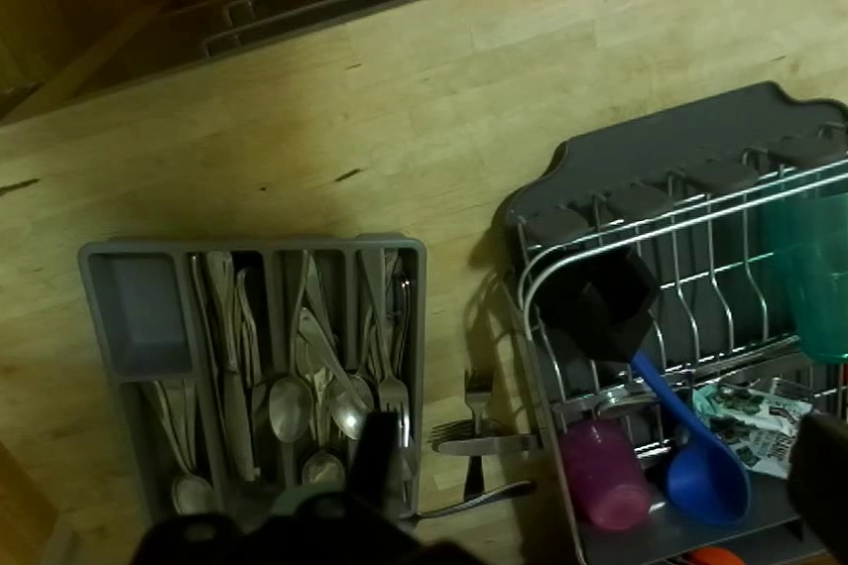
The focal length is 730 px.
will need to grip the purple cup located at (605,485), how wide is it
6.7 cm
Which sits closer to the camera, the blue ladle or the green cup located at (842,267), in this frame?
The green cup
What's the depth to the sachet?
64.4 cm
What size is the purple cup located at (605,485) along its longest edge?
10.7 cm
How far away from the viewer does the grey cutlery tray sit?
59.9 cm
Compute the depth of the purple cup located at (605,485) in camera coordinates.
63.0 cm
How far is the grey cutlery tray located at (137,308) from the tabletop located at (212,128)?
16.4 cm
